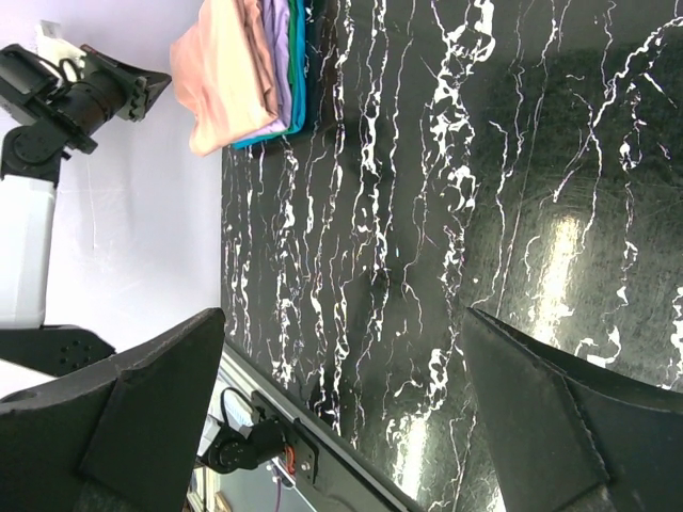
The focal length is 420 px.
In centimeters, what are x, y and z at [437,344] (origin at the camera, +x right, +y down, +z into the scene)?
(9.7, 8.9, 44.5)

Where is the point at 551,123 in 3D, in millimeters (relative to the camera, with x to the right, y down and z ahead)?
(165, -110, 332)

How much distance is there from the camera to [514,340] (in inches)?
4.25

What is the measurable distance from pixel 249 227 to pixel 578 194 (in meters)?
0.54

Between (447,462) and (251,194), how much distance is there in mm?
502

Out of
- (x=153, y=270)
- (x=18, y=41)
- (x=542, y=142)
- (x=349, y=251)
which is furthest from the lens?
(x=153, y=270)

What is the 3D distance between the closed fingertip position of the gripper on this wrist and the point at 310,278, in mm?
463

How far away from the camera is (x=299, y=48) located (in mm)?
548

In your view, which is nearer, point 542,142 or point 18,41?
point 542,142

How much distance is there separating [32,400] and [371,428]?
51.8 cm

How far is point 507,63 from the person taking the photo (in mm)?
353

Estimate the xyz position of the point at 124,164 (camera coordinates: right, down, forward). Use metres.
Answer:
(-0.385, -0.167, 0.722)

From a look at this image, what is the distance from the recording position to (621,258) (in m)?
0.30

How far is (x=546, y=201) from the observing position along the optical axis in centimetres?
34.1

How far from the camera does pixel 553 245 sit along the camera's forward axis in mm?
341

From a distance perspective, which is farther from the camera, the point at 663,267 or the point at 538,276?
the point at 538,276

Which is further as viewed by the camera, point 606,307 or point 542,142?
point 542,142

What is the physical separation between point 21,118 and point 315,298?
43.3cm

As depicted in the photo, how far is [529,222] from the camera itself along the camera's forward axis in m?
0.35

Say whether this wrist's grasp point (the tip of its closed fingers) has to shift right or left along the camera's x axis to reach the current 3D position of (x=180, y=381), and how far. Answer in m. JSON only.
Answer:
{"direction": "left", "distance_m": 0.042}

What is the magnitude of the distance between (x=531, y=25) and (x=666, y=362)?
0.906 ft

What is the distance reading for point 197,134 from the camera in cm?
66.8

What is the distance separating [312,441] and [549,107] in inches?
21.88

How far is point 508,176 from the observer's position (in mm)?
364

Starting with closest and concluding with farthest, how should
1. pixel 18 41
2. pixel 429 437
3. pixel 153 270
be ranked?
1. pixel 429 437
2. pixel 18 41
3. pixel 153 270

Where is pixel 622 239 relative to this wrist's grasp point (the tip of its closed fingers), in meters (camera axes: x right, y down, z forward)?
(0.204, -0.035, 0.154)

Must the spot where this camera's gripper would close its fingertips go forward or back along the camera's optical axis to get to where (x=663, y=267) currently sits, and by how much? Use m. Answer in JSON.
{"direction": "forward", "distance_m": 0.137}
